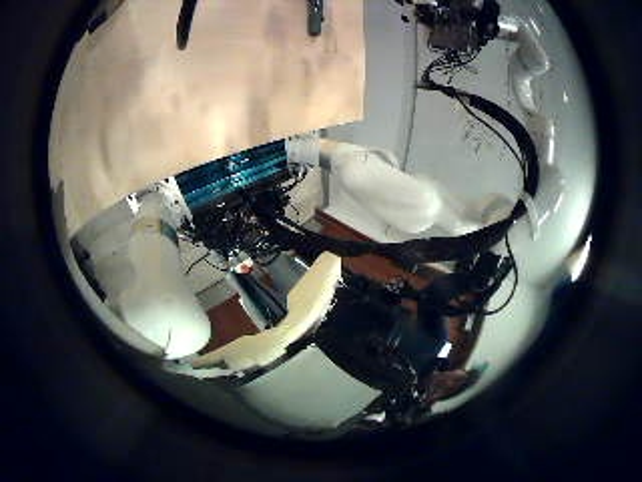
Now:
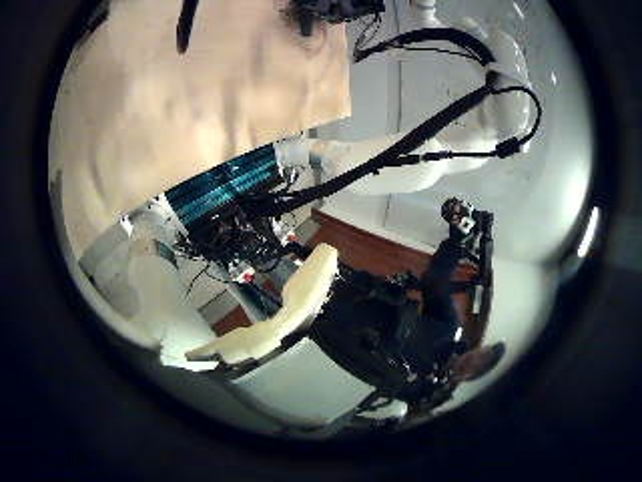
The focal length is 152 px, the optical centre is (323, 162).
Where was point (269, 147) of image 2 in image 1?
[280, 143]
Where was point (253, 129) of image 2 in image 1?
[266, 124]
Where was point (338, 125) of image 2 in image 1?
[349, 127]
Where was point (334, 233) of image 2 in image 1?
[335, 235]
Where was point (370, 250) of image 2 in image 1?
[369, 254]
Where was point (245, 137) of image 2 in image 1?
[257, 131]
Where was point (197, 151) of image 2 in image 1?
[210, 141]
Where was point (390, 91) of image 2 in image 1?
[403, 97]
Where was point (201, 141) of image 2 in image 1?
[215, 131]
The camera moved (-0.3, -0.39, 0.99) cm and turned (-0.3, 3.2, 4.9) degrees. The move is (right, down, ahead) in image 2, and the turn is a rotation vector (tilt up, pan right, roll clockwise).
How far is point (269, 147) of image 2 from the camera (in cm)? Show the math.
Same point in image 1: (280, 143)
Lens distortion: small
With the camera's turn undone = (280, 143) rotated by (0.3, -3.2, -4.9) degrees = (269, 146)
Shift in y = 146 - 147 = -1 px, too small to triangulate
Depth ≈ 45.2 cm
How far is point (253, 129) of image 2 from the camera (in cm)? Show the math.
Same point in image 1: (266, 124)
Lens distortion: small
With the camera's turn undone = (266, 124) rotated by (0.3, -3.2, -4.9) degrees = (253, 128)
Shift in y = 128 - 129 = -1 px, too small to triangulate
Depth ≈ 34.3 cm
